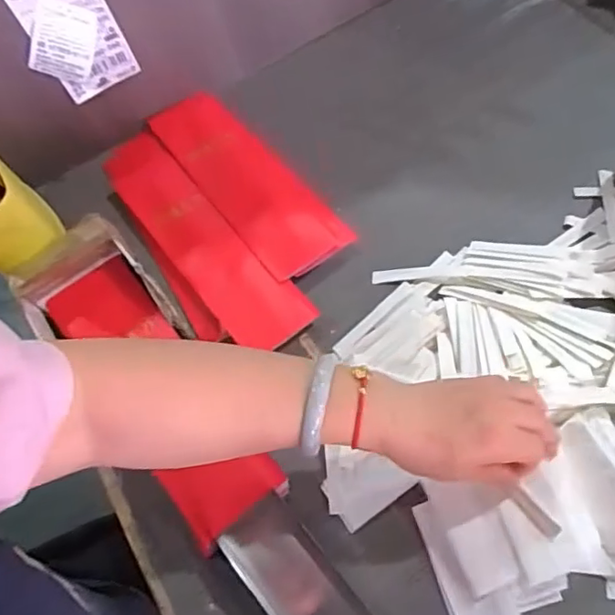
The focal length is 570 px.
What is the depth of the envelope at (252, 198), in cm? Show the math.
Opposite edges: (173, 105), (322, 263)
Real span ~ 22.8 cm
Span in pixels = sqrt((322 - 173)**2 + (263 - 105)**2) = 217 px
Depth = focal length * real span / span in pixels = 570 * 22.8 / 217 = 59.9 cm
